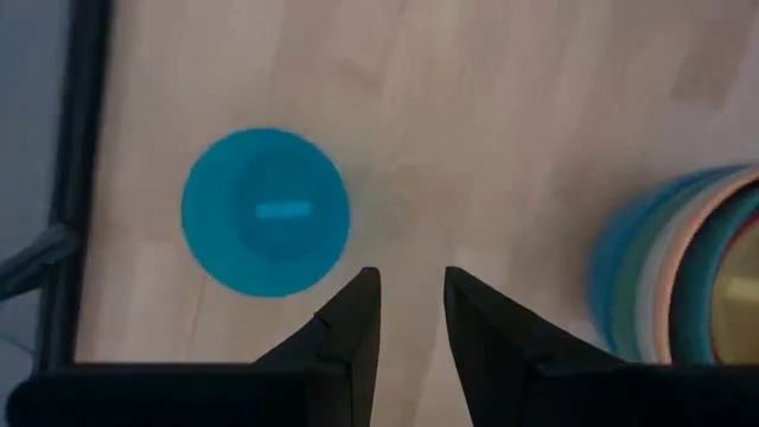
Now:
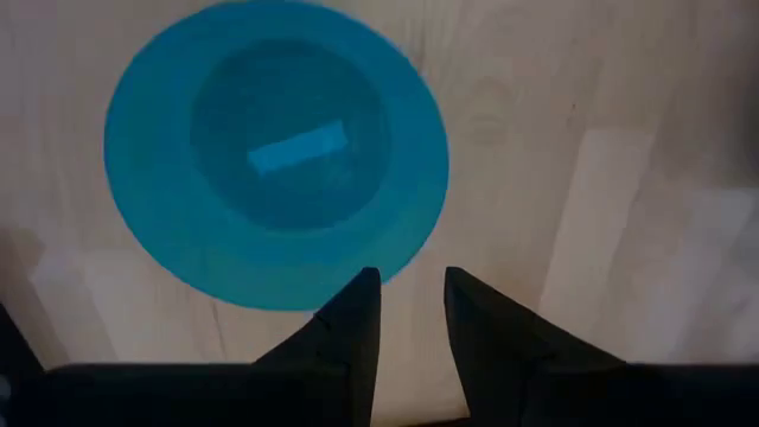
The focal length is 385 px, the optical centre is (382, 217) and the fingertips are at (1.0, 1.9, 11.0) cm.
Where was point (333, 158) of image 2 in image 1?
[299, 219]
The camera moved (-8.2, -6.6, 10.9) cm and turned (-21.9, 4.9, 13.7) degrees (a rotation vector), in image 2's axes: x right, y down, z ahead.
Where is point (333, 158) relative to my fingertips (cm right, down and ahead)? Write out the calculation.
Match in image 1: (299, 219)
Lens distortion: small
Corrected for the turn = (299, 219) rotated by (21.9, -4.9, -13.7) degrees = (242, 91)
Disparity in x = 242 − 333 = -91 px
Pixels from centre = 242 − 382 = -140 px
Depth = (focal length × move right − pixels from centre × move ahead) / disparity = (385 × (-8.2) − (-140) × 10.9) / (-91) = (-3157 − (-1526)) / (-91) = -1631 / (-91) = 17.9 cm
Right of the camera = (x − centre x) × depth / focal length = (333 − 382) × 17.9 / 385 = -2.3 cm
Down from the camera = (y − centre y) × depth / focal length = (158 − 217) × 17.9 / 385 = -2.7 cm
From the fingertips = (right, down, depth) − fingertips = (-2.3, -2.7, 17.9) − (1.0, 1.9, 11.0) = (-3.3, -4.6, 6.9) cm
Is that point where the fingertips would close? no
